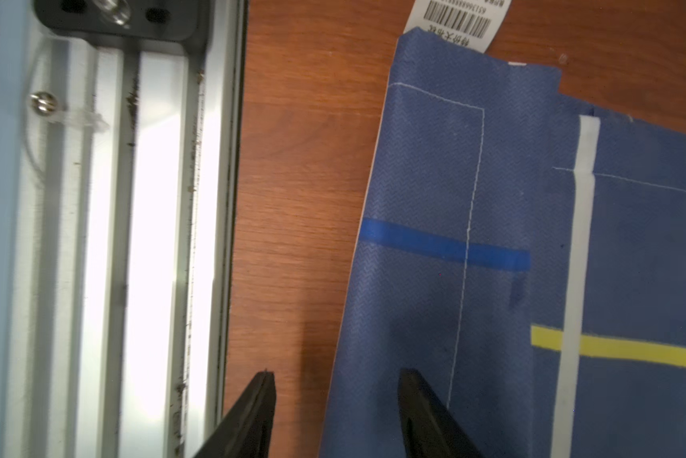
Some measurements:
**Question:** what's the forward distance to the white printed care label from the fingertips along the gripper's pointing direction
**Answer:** 96 mm

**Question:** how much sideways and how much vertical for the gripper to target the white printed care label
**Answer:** Right by 59 mm, up by 117 mm

